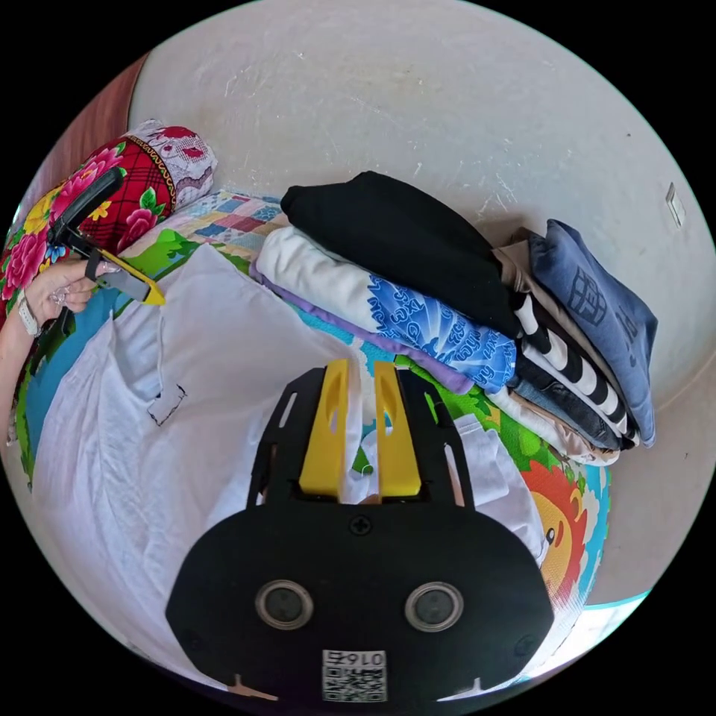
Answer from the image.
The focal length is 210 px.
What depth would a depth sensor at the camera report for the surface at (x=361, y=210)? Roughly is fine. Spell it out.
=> Thirteen inches.
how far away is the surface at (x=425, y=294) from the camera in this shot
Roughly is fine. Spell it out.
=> Thirteen inches.
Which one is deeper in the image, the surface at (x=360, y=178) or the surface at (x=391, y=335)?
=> The surface at (x=360, y=178).
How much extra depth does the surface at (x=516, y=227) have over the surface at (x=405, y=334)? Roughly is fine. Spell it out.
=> Six inches.
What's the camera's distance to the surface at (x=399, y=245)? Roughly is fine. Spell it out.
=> Twelve inches.
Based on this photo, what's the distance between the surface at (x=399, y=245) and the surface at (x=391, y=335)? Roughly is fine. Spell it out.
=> Six inches.
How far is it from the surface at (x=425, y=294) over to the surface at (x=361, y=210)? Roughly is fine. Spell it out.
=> Eight inches.
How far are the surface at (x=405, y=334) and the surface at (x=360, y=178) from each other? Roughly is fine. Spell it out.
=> Eighteen inches.
